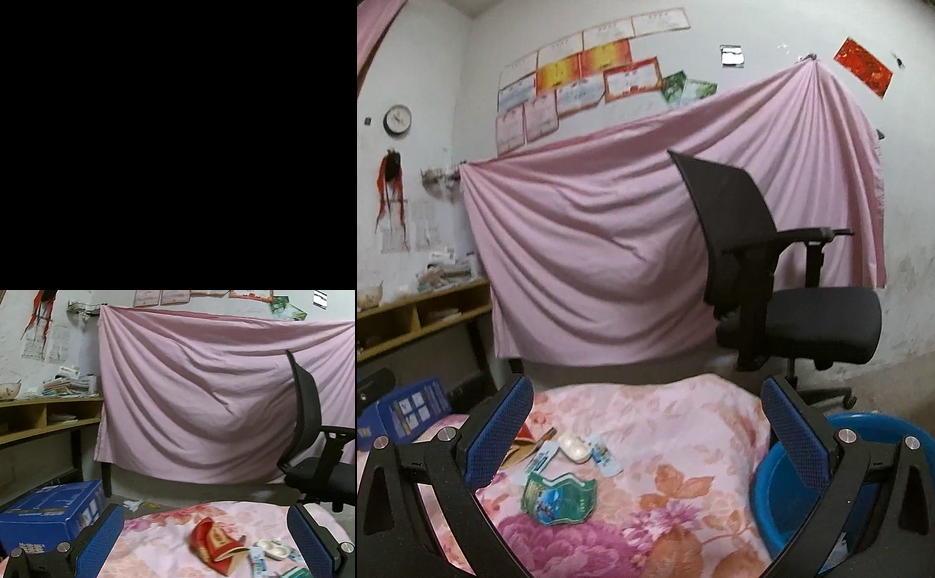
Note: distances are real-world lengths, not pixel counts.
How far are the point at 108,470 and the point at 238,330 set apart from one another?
4.021 feet

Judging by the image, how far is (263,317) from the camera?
0.958m

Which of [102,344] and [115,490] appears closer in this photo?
[102,344]

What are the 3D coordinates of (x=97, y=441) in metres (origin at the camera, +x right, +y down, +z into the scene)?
(-0.520, 0.037, 1.184)

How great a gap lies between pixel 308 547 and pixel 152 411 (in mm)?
1085

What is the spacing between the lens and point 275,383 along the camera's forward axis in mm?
956

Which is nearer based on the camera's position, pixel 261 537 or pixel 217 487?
pixel 261 537

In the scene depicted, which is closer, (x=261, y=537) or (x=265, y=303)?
(x=261, y=537)

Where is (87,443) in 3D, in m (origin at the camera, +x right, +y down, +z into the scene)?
(-0.684, 0.057, 1.363)

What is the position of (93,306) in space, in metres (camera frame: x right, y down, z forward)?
(-0.670, -0.973, 1.148)

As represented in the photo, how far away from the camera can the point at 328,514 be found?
29.7cm

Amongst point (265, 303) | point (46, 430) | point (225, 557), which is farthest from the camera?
point (265, 303)

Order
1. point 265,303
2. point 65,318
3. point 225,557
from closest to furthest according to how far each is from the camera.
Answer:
point 225,557 < point 265,303 < point 65,318

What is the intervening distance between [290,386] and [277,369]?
11.8 cm

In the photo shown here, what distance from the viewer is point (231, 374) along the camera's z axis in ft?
3.302

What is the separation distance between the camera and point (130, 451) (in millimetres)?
1151

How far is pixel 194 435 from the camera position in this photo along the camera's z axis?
1.092m

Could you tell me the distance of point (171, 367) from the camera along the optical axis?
42.29 inches

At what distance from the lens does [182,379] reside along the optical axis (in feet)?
3.519

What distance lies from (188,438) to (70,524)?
3.078 feet

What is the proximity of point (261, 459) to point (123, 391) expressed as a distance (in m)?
0.907

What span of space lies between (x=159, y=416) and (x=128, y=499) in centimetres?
65.1

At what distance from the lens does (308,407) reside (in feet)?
2.104
